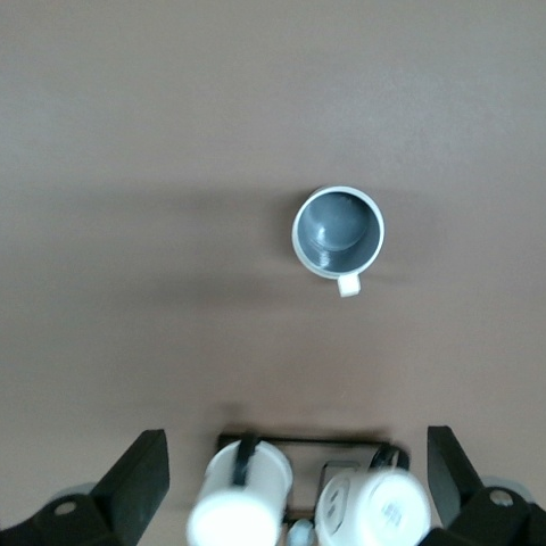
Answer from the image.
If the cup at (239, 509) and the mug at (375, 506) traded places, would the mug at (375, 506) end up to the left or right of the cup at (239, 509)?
Left.

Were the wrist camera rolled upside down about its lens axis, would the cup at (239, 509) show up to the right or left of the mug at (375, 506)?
Right.

